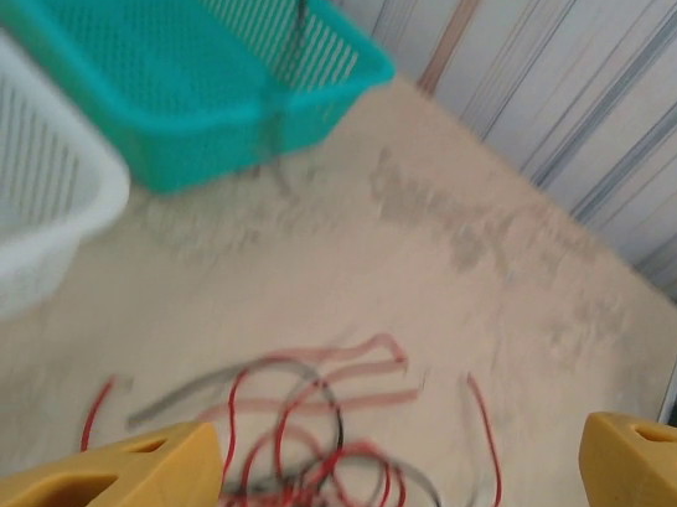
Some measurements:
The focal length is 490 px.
| TCP to the white basket at (x=50, y=202) along tool axis | 21 cm. |
| the white basket at (x=50, y=202) lateral side | Left. |
